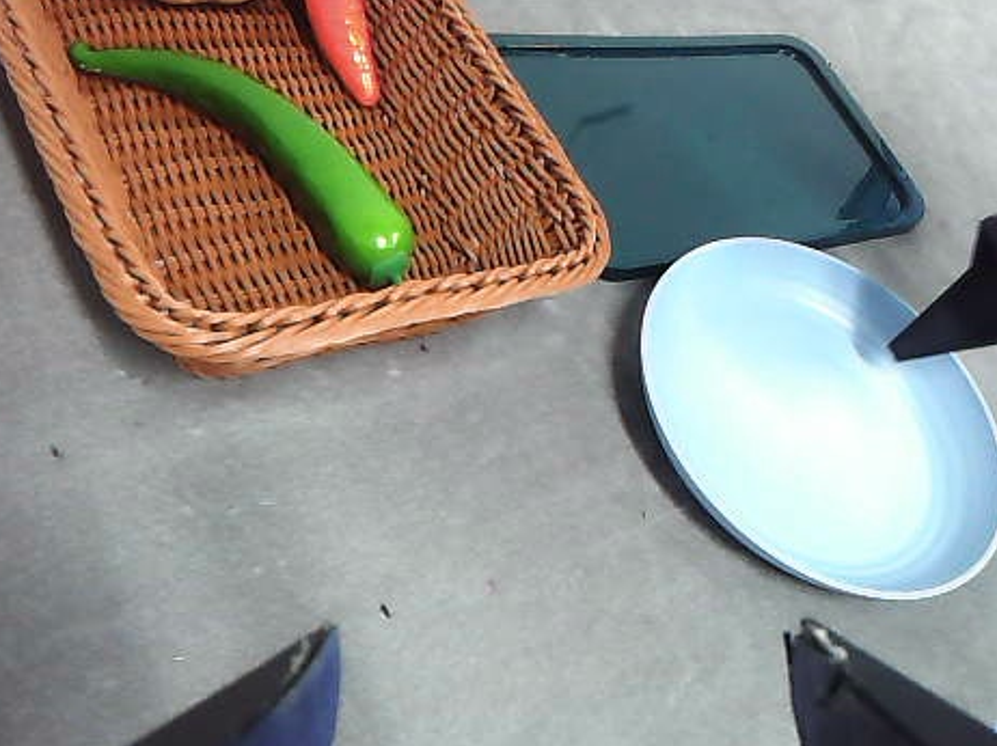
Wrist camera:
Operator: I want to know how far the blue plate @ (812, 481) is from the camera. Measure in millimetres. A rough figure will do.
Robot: ~462 mm
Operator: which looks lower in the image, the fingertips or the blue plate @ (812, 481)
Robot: the fingertips
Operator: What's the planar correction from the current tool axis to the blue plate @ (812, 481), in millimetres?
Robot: right 114 mm and down 101 mm
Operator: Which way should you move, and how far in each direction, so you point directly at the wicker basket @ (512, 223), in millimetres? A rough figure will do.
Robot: left 25 mm and up 19 mm
